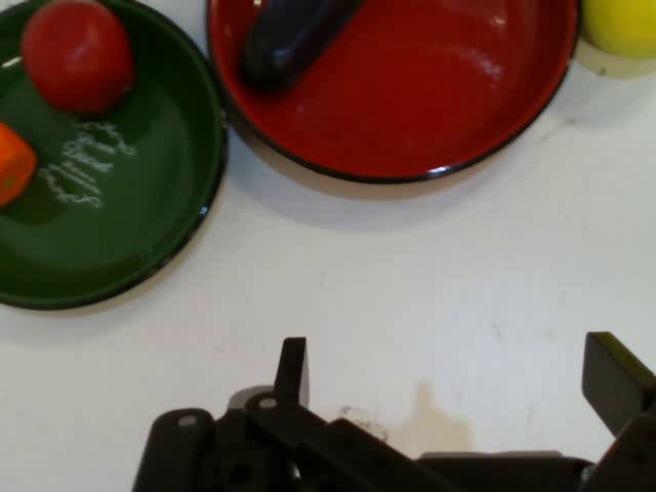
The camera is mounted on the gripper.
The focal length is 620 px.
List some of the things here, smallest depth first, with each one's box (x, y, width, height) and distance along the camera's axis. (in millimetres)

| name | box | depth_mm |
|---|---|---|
| red tomato | [22, 0, 113, 114] | 396 |
| orange vegetable | [0, 122, 37, 85] | 410 |
| red plate | [208, 0, 371, 182] | 431 |
| green plate | [0, 0, 227, 310] | 434 |

